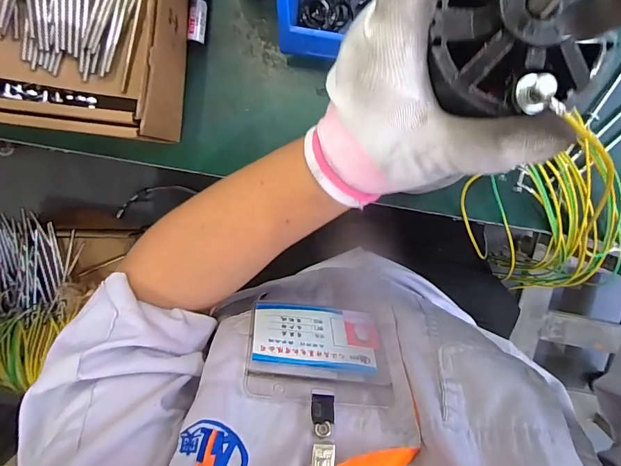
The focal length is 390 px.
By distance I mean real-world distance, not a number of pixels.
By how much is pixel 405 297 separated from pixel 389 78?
21.7cm

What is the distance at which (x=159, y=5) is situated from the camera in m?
0.310

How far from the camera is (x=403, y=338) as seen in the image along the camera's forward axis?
0.912ft

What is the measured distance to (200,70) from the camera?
1.282 ft

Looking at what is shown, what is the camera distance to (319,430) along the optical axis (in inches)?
8.96

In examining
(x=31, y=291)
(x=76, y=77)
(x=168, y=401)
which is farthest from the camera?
(x=31, y=291)

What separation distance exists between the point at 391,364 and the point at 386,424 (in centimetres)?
4.1

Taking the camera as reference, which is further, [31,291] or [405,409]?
[31,291]

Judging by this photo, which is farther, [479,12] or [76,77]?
[76,77]

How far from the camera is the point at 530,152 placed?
15.0 centimetres

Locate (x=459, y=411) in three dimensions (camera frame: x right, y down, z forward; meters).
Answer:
(0.090, 0.107, 0.227)

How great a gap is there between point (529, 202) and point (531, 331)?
844 millimetres

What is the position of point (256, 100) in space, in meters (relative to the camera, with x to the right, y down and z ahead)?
(-0.052, -0.130, 0.388)

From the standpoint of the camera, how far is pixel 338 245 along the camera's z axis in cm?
49.3

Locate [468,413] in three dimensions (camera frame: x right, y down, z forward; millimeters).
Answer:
(95, 107, 226)

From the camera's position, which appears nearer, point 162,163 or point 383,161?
point 383,161

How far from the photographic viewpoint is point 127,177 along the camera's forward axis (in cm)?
119.9

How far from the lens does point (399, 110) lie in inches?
6.60

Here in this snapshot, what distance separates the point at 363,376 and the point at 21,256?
0.620 metres

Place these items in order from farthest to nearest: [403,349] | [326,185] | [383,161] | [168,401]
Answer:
[403,349] > [168,401] > [326,185] > [383,161]

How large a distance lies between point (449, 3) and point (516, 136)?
0.062 m

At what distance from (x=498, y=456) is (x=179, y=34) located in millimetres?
396

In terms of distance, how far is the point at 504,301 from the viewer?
0.493 meters
